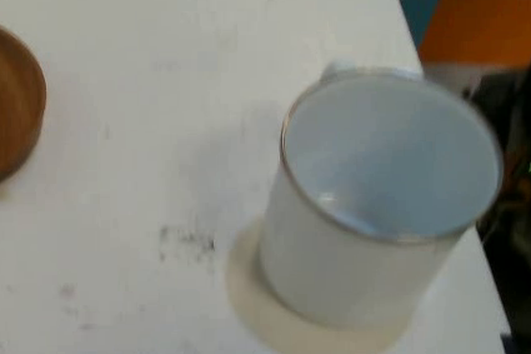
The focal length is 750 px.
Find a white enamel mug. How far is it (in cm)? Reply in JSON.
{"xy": [376, 203], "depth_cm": 46.0}
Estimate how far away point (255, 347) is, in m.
0.426
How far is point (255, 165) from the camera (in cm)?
49.4
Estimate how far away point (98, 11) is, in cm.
56.5
